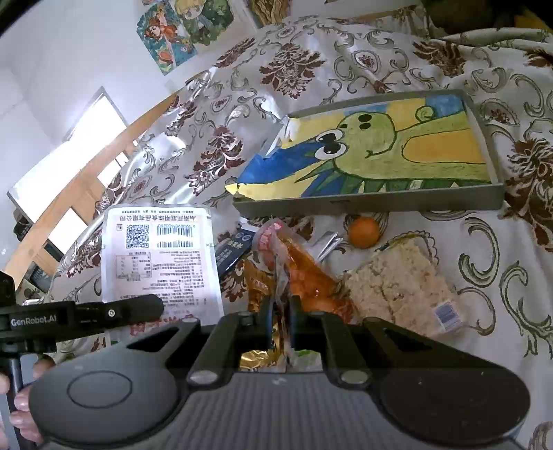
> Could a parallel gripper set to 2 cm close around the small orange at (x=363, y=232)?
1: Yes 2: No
2
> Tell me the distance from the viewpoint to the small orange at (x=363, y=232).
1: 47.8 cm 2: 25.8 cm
2
